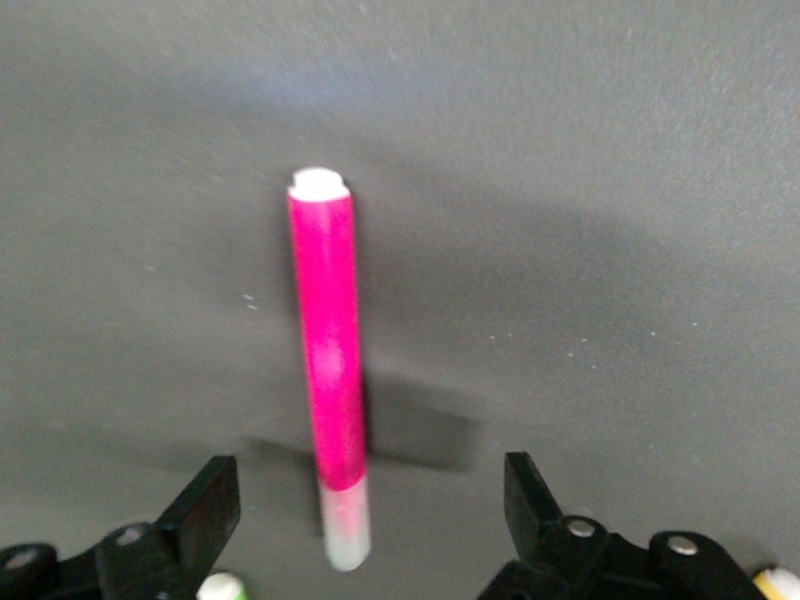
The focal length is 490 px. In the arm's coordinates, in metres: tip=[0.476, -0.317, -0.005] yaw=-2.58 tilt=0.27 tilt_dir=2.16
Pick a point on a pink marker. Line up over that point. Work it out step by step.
Pink marker: at (328, 375)
Going straight down, the gripper lands at: (374, 477)
Error right in the picture ≈ -0.011 m
Error up in the picture ≈ 0.047 m
Picture right, in the arm's axes = (cos(yaw), sin(yaw)) = (cos(-2.58), sin(-2.58)) = (-0.846, -0.533)
Picture up, in the arm's axes = (-sin(yaw), cos(yaw)) = (0.533, -0.846)
Move = error right × picture right + error up × picture up = -0.011 × (-0.846, -0.533) + 0.047 × (0.533, -0.846) = (0.034, -0.034) m
New position = tip + move = (0.476, -0.317) + (0.034, -0.034) = (0.510, -0.351) m
Distance to move = √(0.034² + (-0.034)²) = 0.048 m
Lined up already (within 0.02 m)? 0.048 ≥ 0.02, so no
